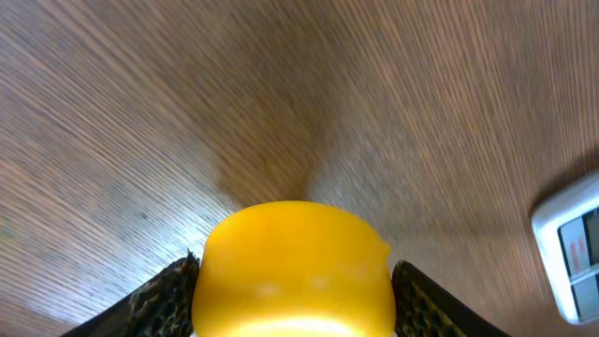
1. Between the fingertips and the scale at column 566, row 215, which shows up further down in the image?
the fingertips
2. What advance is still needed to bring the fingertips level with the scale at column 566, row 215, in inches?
~2.8 in
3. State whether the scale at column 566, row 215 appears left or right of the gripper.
right
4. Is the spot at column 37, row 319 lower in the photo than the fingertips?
yes
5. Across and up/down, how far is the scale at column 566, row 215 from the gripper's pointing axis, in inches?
6.0 in right, then 1.0 in down
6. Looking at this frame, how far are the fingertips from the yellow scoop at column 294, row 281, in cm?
~2.1 cm
